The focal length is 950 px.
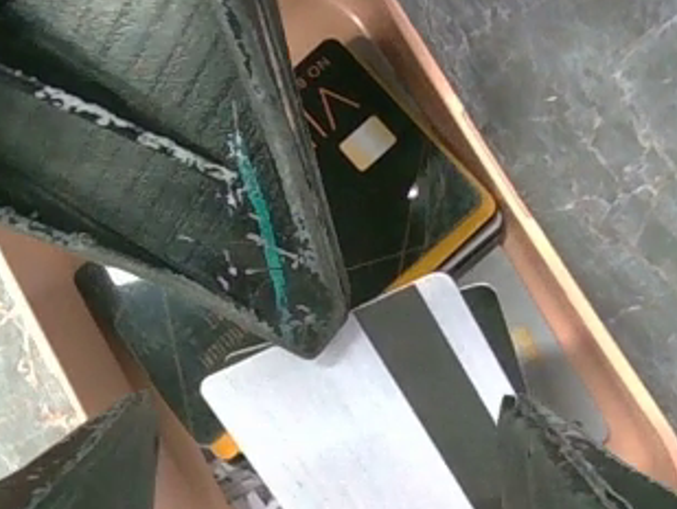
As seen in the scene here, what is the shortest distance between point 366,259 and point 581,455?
106 millimetres

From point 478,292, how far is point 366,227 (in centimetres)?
3.5

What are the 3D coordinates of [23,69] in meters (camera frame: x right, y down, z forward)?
(-0.047, -0.028, 0.143)

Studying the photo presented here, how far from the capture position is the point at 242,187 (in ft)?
0.514

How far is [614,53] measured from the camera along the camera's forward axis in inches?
8.84

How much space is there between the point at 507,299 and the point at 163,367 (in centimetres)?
8.1

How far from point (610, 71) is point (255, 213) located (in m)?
0.108

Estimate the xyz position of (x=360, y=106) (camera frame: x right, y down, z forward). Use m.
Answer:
(0.005, -0.033, 0.218)

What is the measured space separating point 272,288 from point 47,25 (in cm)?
5.6

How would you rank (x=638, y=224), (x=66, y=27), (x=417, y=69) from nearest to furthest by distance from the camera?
(x=66, y=27)
(x=417, y=69)
(x=638, y=224)

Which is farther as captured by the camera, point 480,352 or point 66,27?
point 480,352

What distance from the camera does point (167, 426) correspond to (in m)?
0.220

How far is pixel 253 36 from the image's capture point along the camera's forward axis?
0.141m

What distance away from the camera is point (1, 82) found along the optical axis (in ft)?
0.468

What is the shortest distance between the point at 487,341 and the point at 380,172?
50 millimetres

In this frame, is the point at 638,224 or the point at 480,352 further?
the point at 638,224

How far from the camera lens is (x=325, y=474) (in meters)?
0.183

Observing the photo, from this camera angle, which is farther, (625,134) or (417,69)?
(625,134)

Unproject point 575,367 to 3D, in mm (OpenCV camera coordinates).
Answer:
(53, 25, 212)

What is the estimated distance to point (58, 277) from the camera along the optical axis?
220 millimetres

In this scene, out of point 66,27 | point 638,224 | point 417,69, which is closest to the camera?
point 66,27

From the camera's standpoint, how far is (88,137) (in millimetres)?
154

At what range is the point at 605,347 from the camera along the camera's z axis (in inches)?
6.78
